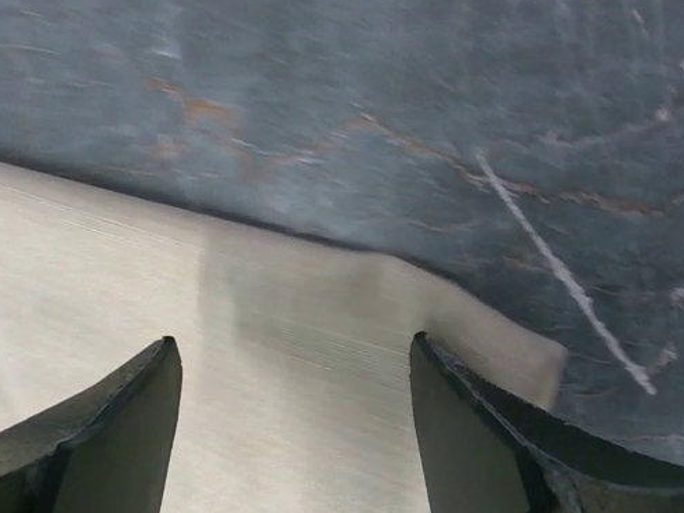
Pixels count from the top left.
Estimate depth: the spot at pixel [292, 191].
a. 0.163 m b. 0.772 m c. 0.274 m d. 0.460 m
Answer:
a
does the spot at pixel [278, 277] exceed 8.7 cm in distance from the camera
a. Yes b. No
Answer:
a
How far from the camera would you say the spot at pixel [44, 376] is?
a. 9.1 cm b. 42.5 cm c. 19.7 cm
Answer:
c
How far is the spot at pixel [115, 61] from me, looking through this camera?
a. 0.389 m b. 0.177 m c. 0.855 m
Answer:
b
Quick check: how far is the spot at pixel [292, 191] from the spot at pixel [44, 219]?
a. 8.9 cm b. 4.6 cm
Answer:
a
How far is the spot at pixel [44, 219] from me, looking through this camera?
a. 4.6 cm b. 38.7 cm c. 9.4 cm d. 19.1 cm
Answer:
d
